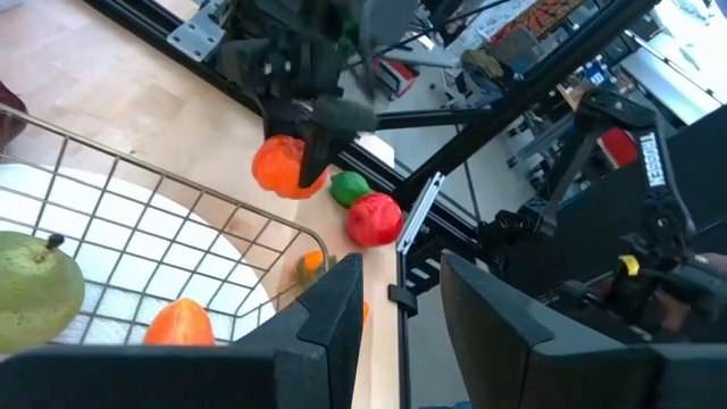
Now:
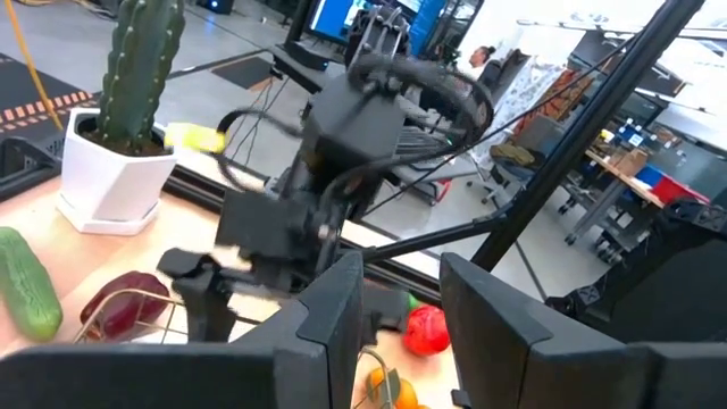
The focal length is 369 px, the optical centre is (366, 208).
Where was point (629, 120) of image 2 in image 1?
[599, 57]
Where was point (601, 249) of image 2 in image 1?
[535, 176]
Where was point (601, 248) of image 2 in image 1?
[535, 175]
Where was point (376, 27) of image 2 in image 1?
moved
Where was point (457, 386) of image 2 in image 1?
[394, 281]
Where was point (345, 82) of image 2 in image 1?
moved
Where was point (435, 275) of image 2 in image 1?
[391, 165]
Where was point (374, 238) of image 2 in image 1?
hidden
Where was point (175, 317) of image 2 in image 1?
[45, 151]
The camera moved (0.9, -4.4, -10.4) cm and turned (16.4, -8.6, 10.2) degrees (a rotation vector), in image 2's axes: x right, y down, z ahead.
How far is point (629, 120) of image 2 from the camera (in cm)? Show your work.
Match in image 1: (599, 57)
Lens distortion: small
Without the rotation = (599, 57) rotated by (-16.4, 8.6, -10.2) degrees = (635, 118)
Parallax in x = 635 − 629 = 6 px, too small to triangulate
Depth ≈ 455.4 cm
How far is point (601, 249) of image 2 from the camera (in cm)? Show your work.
Match in image 1: (535, 176)
Lens distortion: small
Without the rotation = (535, 176) rotated by (-16.4, 8.6, -10.2) degrees = (609, 246)
Parallax in x = 609 − 601 = 8 px, too small to triangulate
Depth ≈ 454.8 cm
